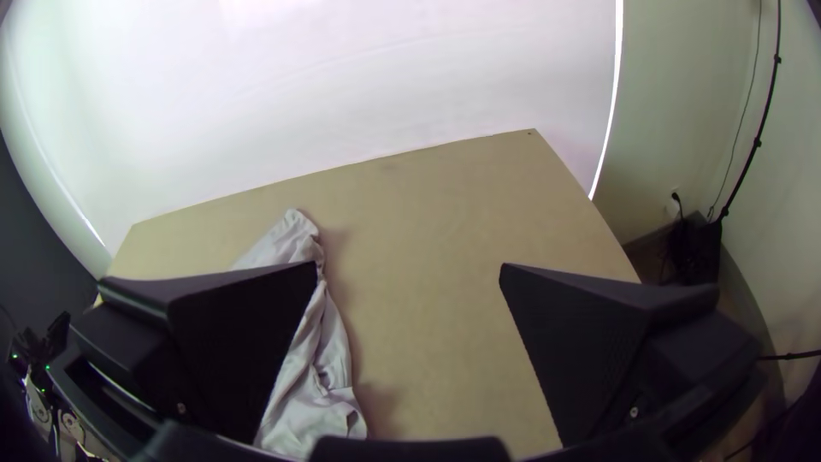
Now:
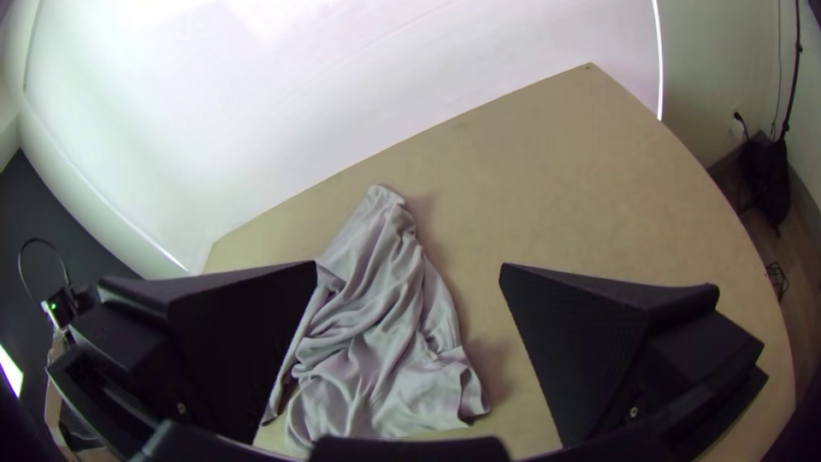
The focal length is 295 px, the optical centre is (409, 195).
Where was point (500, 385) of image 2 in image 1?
[387, 430]
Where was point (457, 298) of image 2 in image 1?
[352, 339]
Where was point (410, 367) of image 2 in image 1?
[301, 398]
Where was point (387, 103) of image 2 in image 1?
[324, 128]
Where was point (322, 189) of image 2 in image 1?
[244, 199]
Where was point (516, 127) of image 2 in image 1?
[442, 180]
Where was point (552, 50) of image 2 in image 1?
[498, 109]
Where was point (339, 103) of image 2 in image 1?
[278, 117]
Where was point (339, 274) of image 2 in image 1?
hidden
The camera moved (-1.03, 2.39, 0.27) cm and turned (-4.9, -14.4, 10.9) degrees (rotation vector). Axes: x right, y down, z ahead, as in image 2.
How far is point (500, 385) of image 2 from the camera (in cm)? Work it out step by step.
In image 1: (387, 430)
Lens distortion: too large to triangulate
Depth ≈ 23.8 cm
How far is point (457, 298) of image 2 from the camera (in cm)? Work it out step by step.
In image 1: (352, 339)
Lens distortion: too large to triangulate
Depth ≈ 33.1 cm
